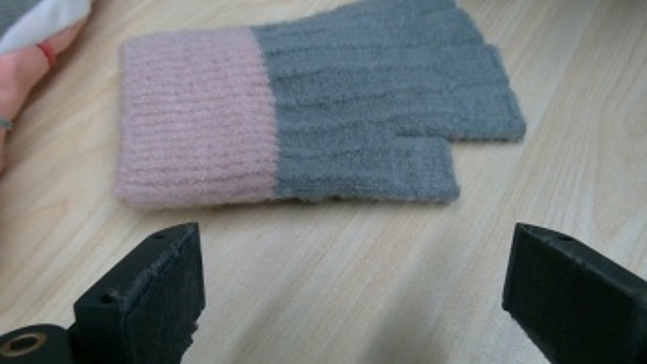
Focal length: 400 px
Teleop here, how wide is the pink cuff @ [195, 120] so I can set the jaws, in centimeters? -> The pink cuff @ [195, 120]: about 5.6 centimeters.
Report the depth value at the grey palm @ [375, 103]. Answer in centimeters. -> I'd say 15.5 centimeters.
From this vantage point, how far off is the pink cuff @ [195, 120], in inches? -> Its depth is about 5.7 inches.
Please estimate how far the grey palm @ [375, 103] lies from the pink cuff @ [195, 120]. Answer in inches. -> Roughly 2.7 inches.
